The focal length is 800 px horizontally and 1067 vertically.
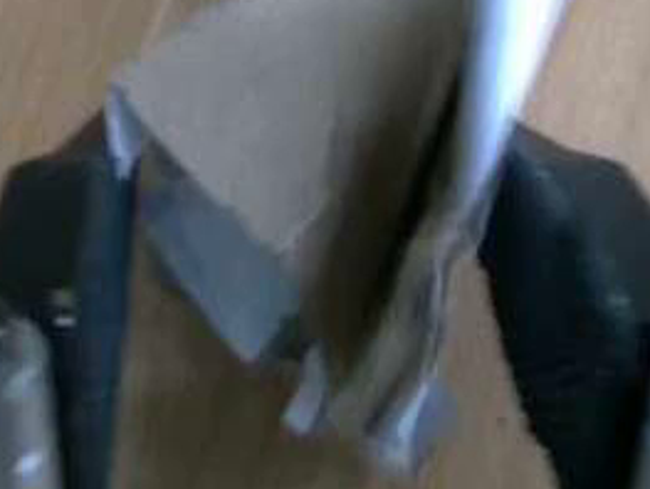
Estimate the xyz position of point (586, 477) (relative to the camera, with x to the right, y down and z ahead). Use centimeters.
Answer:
(3.1, 2.1, 10.3)

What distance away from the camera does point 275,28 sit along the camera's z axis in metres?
0.11

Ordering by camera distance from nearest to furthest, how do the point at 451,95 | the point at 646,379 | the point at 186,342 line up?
1. the point at 646,379
2. the point at 451,95
3. the point at 186,342

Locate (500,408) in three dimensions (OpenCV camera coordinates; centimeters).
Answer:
(2.8, 2.0, 13.8)

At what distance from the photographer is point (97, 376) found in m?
0.10

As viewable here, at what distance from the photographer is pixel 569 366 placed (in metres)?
0.10

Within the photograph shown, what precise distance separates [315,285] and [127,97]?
3.4cm

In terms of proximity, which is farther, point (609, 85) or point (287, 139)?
point (609, 85)

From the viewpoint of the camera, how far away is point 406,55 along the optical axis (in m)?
0.12

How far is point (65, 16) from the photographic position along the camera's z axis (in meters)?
0.17

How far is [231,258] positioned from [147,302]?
3.5 cm

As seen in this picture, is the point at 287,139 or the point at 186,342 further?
the point at 186,342

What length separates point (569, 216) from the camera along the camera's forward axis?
10.7 centimetres

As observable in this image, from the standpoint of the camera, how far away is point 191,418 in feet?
0.47

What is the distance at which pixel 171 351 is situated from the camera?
0.477 ft

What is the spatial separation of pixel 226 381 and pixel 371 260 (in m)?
0.04

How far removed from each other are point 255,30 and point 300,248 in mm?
24

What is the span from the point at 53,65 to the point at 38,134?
12mm

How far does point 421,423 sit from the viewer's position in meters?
0.13

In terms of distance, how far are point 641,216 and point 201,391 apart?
7.5cm

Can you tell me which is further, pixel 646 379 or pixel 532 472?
pixel 532 472

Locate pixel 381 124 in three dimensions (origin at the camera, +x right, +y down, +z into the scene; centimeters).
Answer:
(0.7, -1.3, 11.4)

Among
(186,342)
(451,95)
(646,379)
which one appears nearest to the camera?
(646,379)
